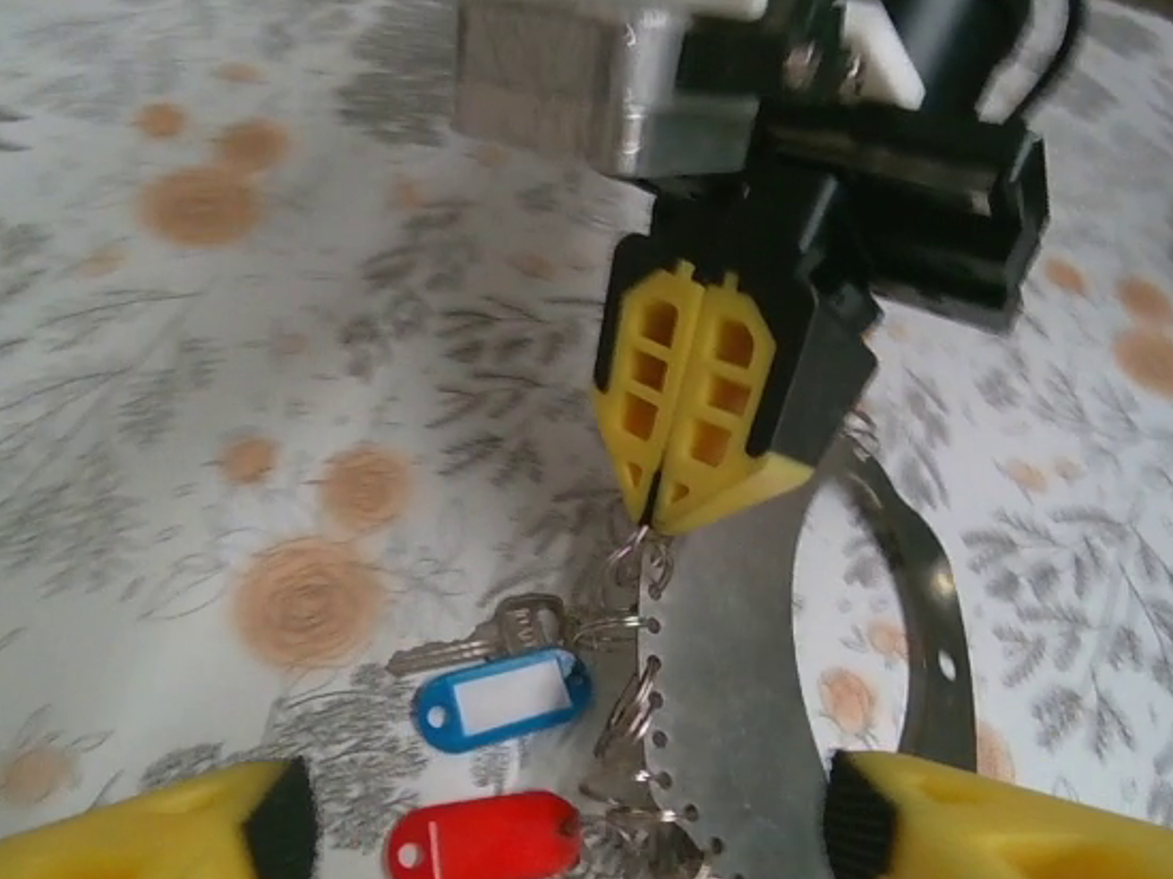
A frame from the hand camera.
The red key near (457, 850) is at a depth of 20 cm.
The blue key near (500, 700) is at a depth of 23 cm.
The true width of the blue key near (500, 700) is 2 cm.
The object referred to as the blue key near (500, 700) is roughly 5 cm long.
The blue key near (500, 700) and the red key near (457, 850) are 4 cm apart.
